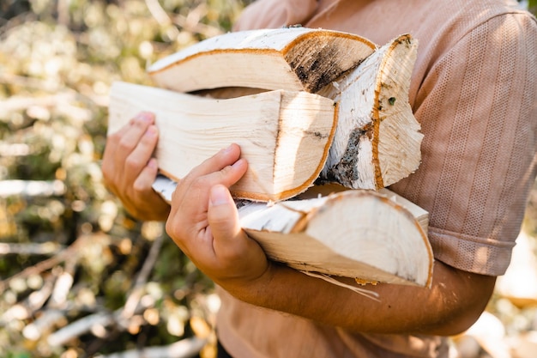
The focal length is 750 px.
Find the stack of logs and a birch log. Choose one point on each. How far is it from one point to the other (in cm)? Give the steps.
Stack of logs: at (298, 143), depth ≈ 86.7 cm
Birch log: at (340, 233), depth ≈ 74.0 cm
Offset across the image ≈ 10.2 cm
Depth offset = 86.7 - 74.0 = 12.7 cm
Distance = √(offset across the image² + depth offset²) = √(10.2² + 12.7²) = 16.3 cm
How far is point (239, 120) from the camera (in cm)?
91.6
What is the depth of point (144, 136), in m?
1.135
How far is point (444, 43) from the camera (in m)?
0.939
